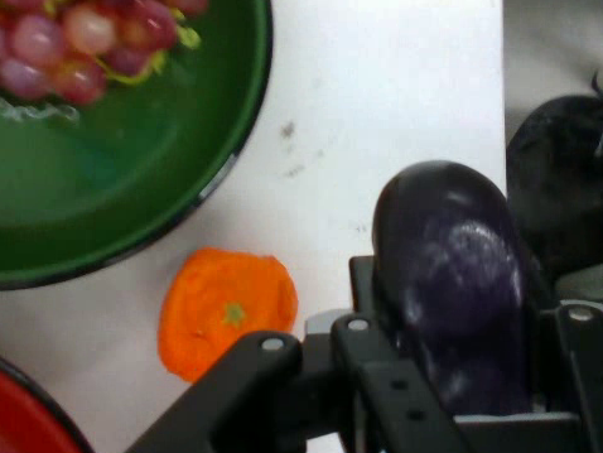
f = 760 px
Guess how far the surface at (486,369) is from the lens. 0.156 meters.
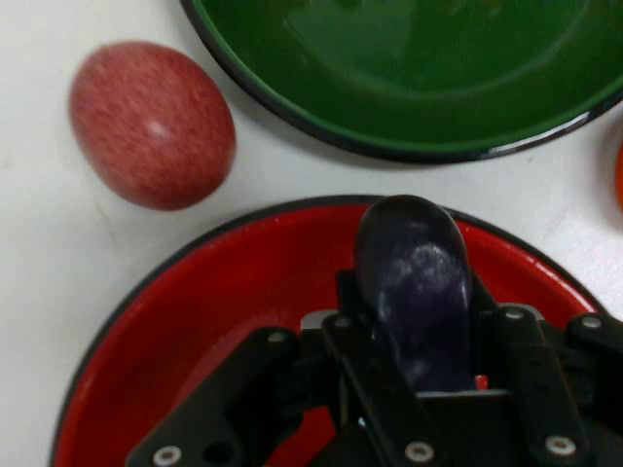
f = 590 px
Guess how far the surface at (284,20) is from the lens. 0.237 meters.
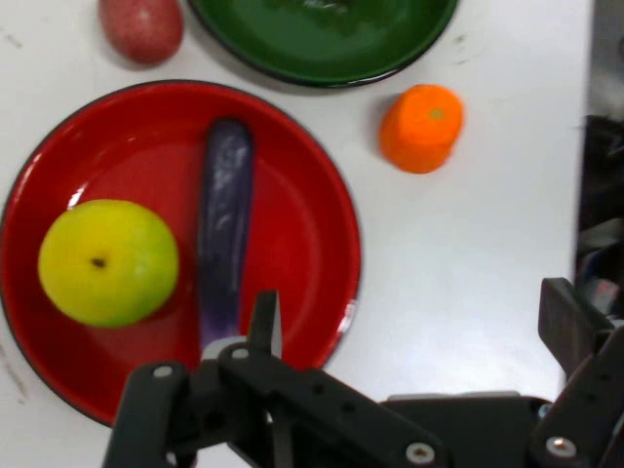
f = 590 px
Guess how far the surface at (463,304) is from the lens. 0.444 meters.
